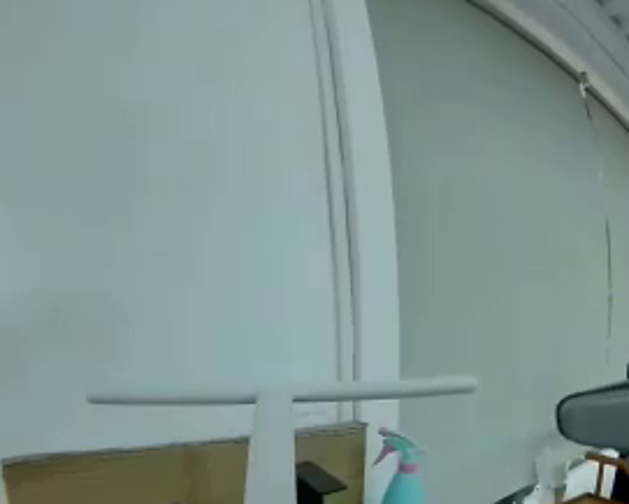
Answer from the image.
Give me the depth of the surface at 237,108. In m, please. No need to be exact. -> 0.63 meters.
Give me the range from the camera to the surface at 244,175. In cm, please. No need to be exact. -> About 60 centimeters from the camera.
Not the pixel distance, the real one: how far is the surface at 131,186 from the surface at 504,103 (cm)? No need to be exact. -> Looks like 151 centimeters.
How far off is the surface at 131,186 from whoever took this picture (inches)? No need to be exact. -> Depth: 20 inches.
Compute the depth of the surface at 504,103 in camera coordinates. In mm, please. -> Somewhere near 1438 millimeters.
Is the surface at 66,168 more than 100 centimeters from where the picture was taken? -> no
